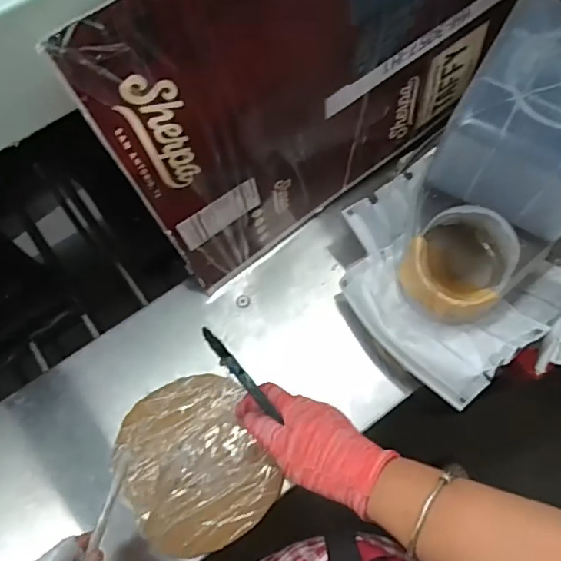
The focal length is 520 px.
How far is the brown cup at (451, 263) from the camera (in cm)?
48.7
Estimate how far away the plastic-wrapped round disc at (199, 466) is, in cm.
49.4
